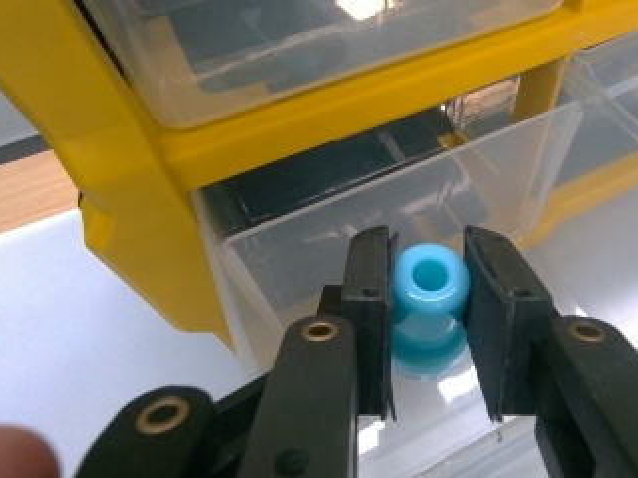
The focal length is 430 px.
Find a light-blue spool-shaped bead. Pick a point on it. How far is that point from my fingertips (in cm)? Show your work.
Where the fingertips would meet: at (418, 267), depth ≈ 11.4 cm
Light-blue spool-shaped bead: at (431, 273), depth ≈ 10.6 cm
Ahead = object depth - fingertip depth = 10.6 - 11.4 = -0.8 cm
Right of the fingertips ≈ 0.3 cm
Down from the fingertips ≈ 0.1 cm
Straight-line distance = √(ahead² + right² + down²) = √((-0.8)² + 0.3² + 0.1²) = 0.9 cm
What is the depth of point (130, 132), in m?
0.086
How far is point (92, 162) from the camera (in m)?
0.085
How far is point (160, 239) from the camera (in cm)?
10.5
